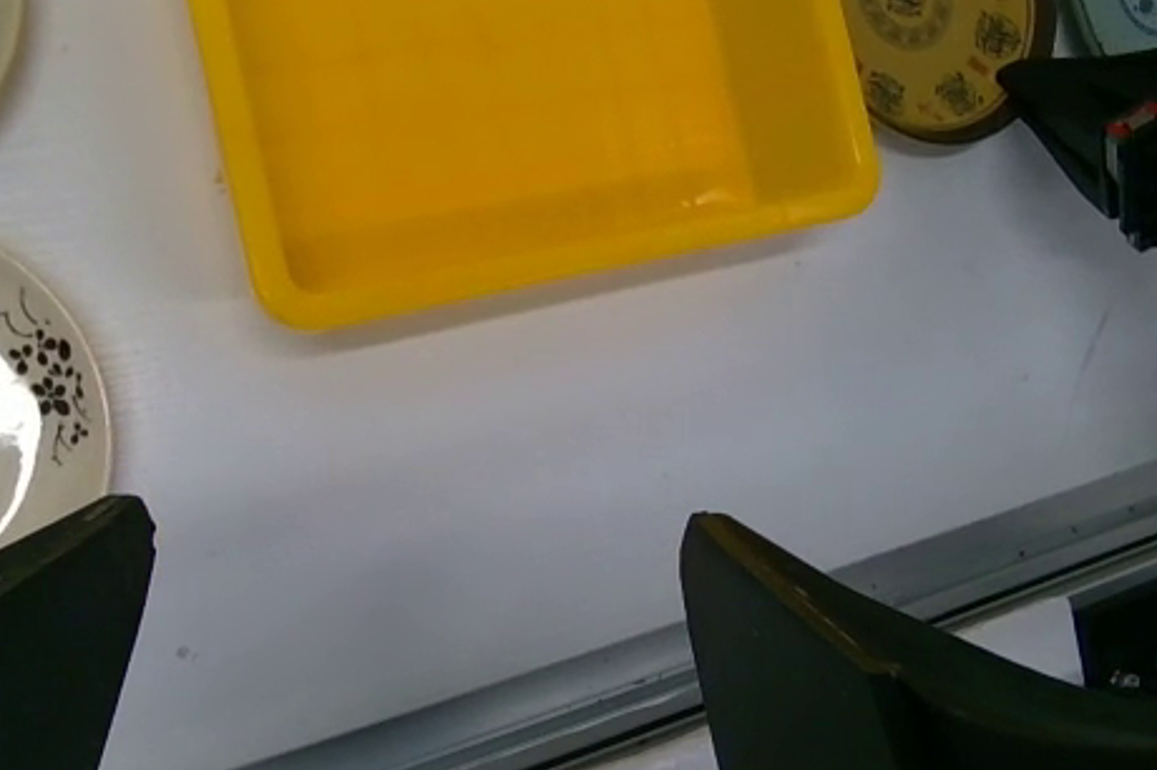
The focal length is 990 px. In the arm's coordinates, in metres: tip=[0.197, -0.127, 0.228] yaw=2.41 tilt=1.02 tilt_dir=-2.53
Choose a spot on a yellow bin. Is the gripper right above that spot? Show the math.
Yellow bin: at (526, 41)
Spot straight below the gripper: (230, 513)
Error right in the image: about 0.112 m
Error up in the image: about 0.191 m
Image right, in the arm's axes = (cos(yaw), sin(yaw)) = (cos(2.41), sin(2.41)) = (-0.744, 0.668)
Image up, in the arm's axes = (-sin(yaw), cos(yaw)) = (-0.668, -0.744)
Move = error right * image right + error up * image up = 0.112 * (-0.744, 0.668) + 0.191 * (-0.668, -0.744) = (-0.211, -0.067) m
Goal = tip + move = (0.197, -0.127) + (-0.211, -0.067) = (-0.014, -0.194) m
Length of the move = sqrt((-0.211)^2 + (-0.067)^2) = 0.221 m
Lined up (within 0.02 m)? 0.221 >= 0.02, so no
